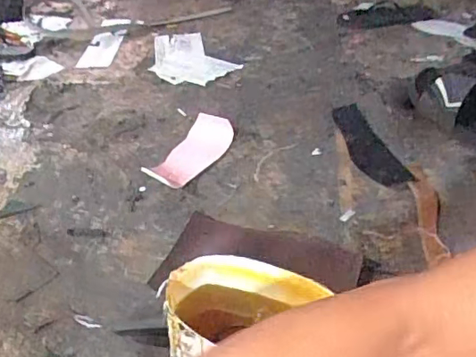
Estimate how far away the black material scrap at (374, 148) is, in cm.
99.0
